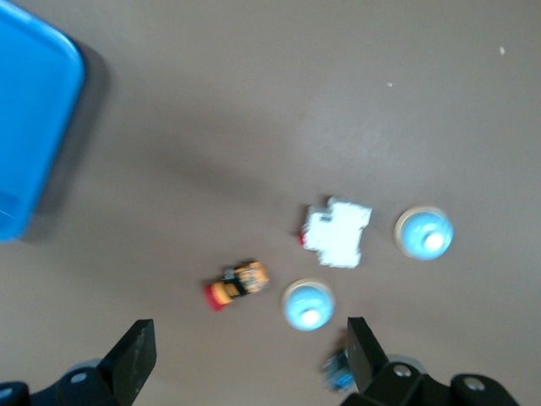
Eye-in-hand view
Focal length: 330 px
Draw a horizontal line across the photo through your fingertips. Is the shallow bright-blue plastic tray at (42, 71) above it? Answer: Yes
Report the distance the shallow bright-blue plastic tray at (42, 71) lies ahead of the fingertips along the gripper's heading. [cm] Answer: 23.8
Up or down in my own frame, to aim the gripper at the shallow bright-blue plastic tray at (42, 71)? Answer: up
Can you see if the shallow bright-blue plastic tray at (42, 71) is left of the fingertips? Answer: Yes
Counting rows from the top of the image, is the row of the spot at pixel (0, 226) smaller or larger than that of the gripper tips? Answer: Smaller
